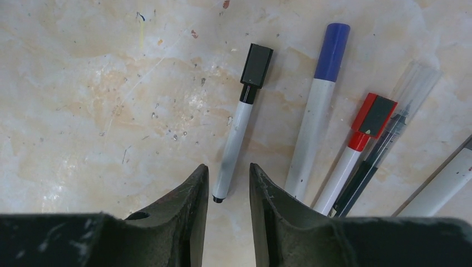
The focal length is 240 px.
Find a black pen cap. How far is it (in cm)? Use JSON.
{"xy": [259, 55], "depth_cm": 13.4}
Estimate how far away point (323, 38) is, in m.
0.14
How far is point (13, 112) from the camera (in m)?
0.18
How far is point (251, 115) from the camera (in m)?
0.15
